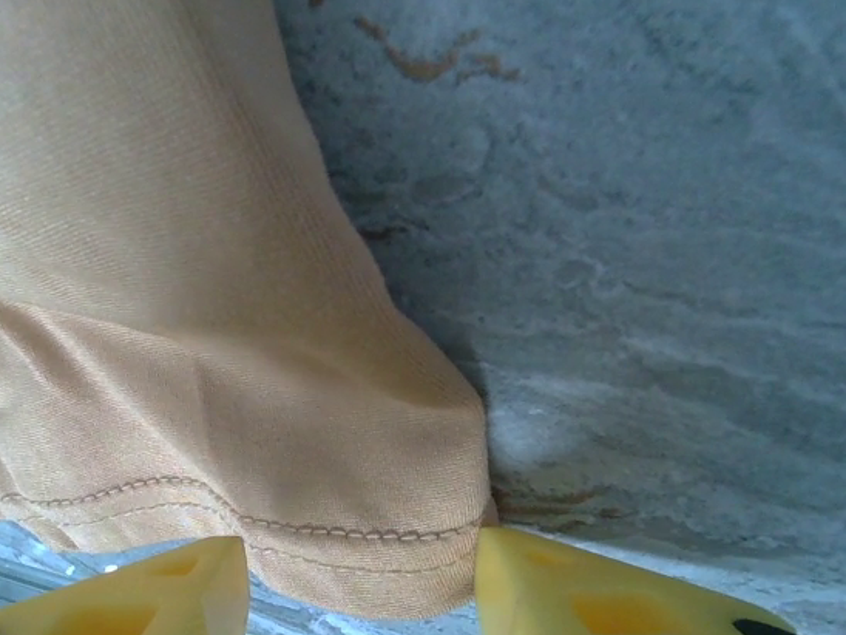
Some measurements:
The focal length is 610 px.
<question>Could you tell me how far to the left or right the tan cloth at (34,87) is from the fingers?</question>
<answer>Left 34 millimeters</answer>
